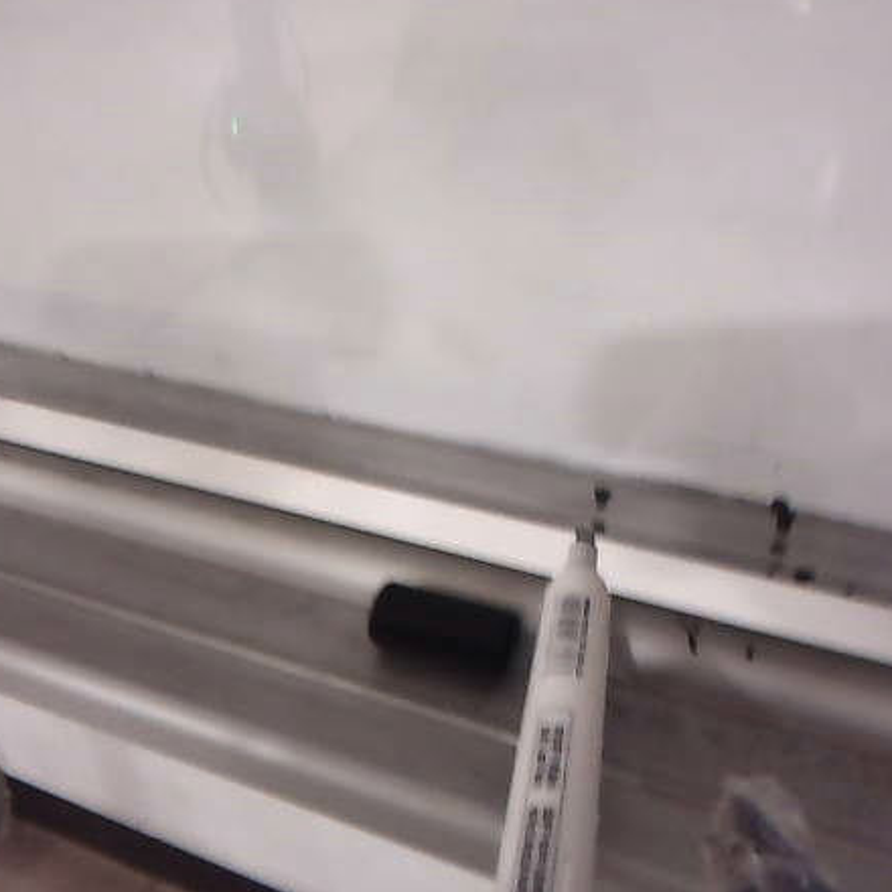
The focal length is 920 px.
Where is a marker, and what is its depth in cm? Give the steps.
Location: (558, 749)
Edges: (523, 705), (606, 711)
Size in the image = √((606 − 523)² + (711 − 705)²) = 83 px
True size ≈ 1.5 cm
Depth = focal length × true size / size in the image = 920 × 1.5 / 83 = 16.6 cm
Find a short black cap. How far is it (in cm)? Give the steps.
Location: (444, 621)
Edges: (372, 612), (515, 643)
Size in the image = √((515 − 372)² + (643 − 612)²) = 146 px
True size ≈ 3.3 cm
Depth = focal length × true size / size in the image = 920 × 3.3 / 146 = 20.8 cm
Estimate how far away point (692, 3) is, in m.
0.14
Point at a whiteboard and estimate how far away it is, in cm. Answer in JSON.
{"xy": [487, 138], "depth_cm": 16.6}
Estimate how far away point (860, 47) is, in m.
0.13
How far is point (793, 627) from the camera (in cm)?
19.4
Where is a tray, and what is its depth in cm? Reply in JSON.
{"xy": [84, 544], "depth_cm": 24.8}
